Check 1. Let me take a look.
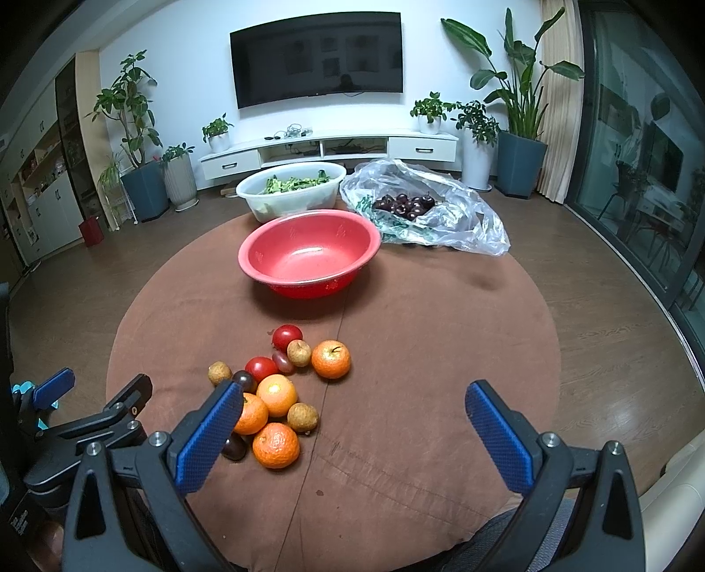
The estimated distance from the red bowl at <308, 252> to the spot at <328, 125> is 2.01 m.
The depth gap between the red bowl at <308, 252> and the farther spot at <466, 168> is 1.39 m.
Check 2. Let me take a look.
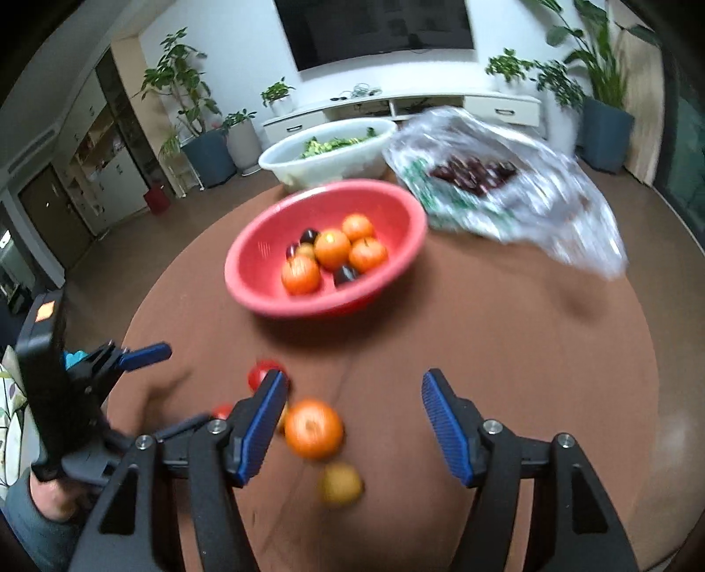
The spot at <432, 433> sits 0.16 m from the camera.
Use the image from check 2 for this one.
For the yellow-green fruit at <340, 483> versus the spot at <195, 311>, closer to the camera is the yellow-green fruit at <340, 483>.
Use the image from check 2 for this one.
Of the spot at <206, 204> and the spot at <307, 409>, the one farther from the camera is the spot at <206, 204>.
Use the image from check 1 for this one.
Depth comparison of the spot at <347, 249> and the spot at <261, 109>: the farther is the spot at <261, 109>.
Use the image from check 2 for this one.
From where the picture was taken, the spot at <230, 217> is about 0.45 m away.
